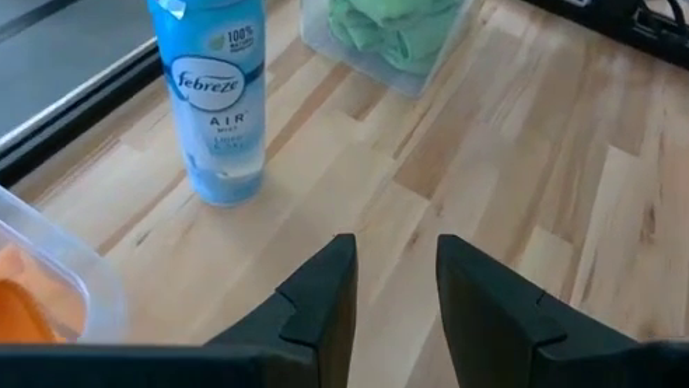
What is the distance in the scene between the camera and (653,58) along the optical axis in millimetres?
557

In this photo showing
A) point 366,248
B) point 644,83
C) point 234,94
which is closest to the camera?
point 234,94

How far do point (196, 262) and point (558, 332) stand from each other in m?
0.303

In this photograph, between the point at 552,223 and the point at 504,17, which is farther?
the point at 504,17

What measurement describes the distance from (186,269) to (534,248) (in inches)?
10.77

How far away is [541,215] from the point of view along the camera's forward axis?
393 millimetres

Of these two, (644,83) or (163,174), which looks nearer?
(163,174)

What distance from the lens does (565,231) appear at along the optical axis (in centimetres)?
38.6

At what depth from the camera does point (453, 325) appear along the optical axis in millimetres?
92

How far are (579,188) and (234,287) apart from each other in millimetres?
319

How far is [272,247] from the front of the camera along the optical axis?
345 millimetres

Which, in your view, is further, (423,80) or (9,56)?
(9,56)

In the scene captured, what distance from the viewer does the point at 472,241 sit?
1.212 feet

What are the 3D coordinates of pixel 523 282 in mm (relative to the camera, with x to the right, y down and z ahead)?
(31, 15, 78)

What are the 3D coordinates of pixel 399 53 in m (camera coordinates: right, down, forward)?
(0.054, -0.137, 0.437)

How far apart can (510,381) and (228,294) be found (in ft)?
0.911

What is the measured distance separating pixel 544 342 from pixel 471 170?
14.44 inches

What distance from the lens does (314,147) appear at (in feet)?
1.326

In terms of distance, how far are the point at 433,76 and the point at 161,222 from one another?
285 millimetres

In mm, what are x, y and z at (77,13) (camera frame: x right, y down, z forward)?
(-1072, -727, 1823)

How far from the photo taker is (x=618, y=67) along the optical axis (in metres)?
0.533

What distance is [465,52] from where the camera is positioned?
1.672 ft

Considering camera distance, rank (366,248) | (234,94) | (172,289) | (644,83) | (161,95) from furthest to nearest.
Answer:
(644,83)
(161,95)
(366,248)
(172,289)
(234,94)
